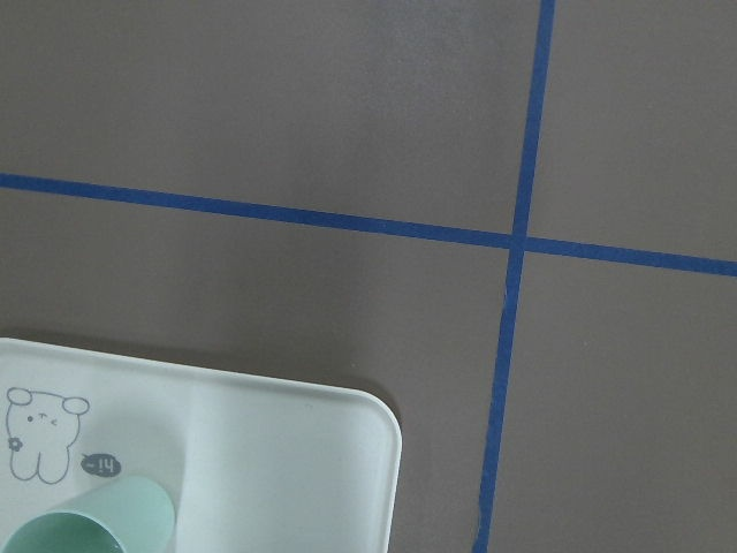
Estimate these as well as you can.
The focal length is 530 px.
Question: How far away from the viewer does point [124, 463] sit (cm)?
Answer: 37.1 cm

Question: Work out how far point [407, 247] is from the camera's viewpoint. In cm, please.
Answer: 37.0 cm

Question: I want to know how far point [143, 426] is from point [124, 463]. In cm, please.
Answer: 2.9 cm

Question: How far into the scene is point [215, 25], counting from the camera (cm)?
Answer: 37.7 cm

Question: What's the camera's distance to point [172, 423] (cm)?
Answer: 37.0 cm

